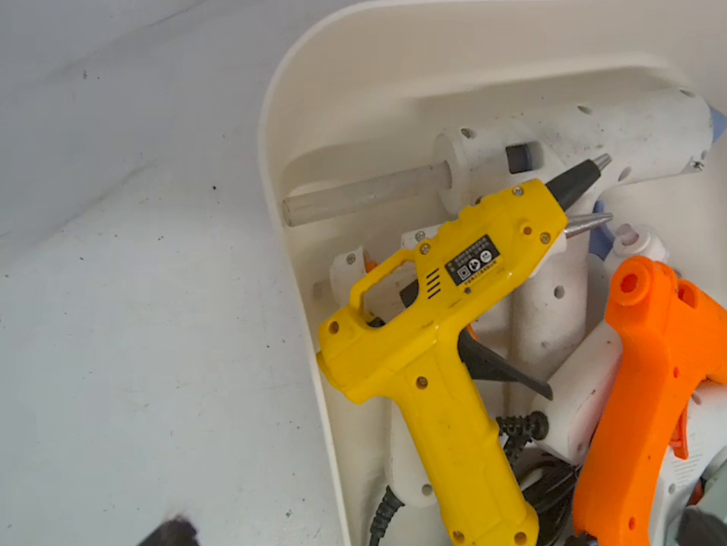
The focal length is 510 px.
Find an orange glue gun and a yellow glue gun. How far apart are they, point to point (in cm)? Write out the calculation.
Orange glue gun: at (687, 343), depth ≈ 21.0 cm
Yellow glue gun: at (398, 362), depth ≈ 19.0 cm
Offset in the image plane ≈ 11.7 cm
Depth offset = 21.0 - 19.0 = 2.0 cm
Total distance = sqrt(offset in the image plane^2 + depth offset^2) = sqrt(11.7^2 + 2.0^2) = 11.9 cm
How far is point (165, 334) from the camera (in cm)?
21.7
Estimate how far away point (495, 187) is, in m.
0.220
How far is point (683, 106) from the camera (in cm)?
25.0
